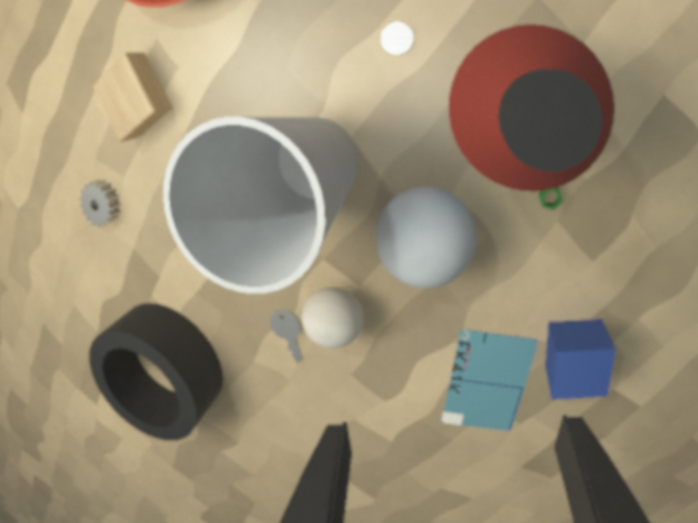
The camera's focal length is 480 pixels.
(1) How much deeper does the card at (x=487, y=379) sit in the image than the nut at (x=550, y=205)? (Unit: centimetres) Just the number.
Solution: 6.1
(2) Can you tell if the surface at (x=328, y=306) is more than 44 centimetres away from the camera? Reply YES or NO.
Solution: NO
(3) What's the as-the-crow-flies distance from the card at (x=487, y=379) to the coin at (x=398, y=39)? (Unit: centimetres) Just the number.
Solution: 23.4
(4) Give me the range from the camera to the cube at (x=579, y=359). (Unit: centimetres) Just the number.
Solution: 26.0
